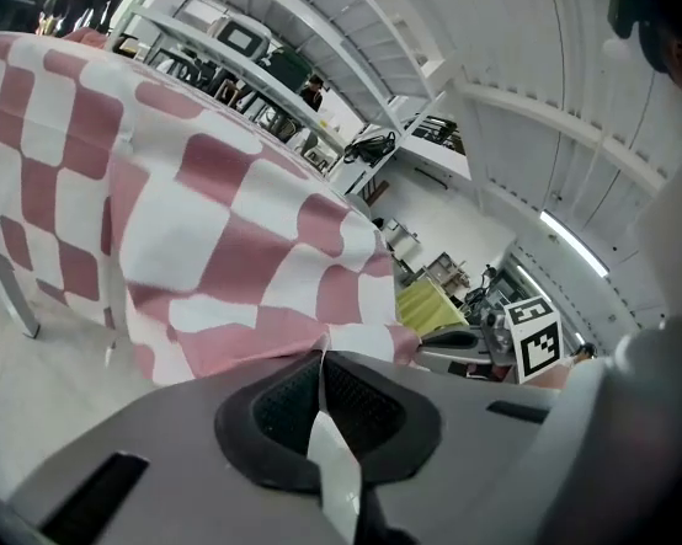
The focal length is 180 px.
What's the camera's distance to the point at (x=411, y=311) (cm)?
144.4 centimeters
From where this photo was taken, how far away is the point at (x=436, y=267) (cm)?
436.0 centimeters
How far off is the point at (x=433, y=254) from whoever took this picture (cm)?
445.5 centimeters
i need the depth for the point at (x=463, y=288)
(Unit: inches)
155.5 inches
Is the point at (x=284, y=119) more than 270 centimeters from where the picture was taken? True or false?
false
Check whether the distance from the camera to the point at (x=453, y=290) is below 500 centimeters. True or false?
true
